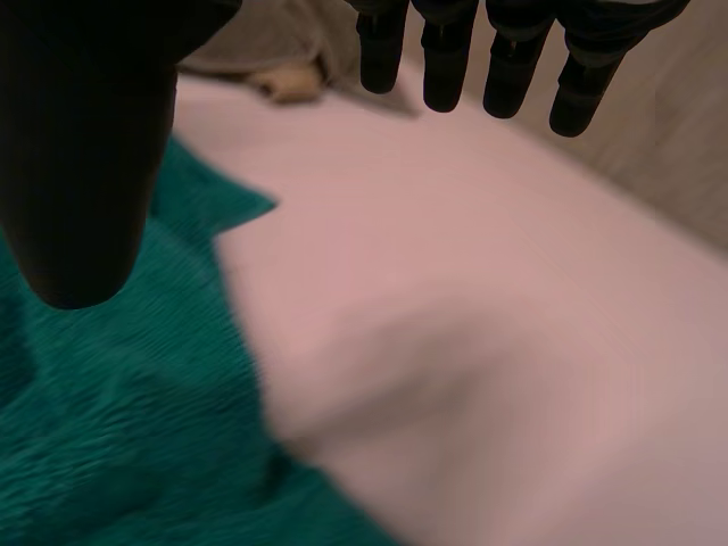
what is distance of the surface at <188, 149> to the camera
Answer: In camera coordinates, the surface at <188, 149> has a depth of 38.1 cm.
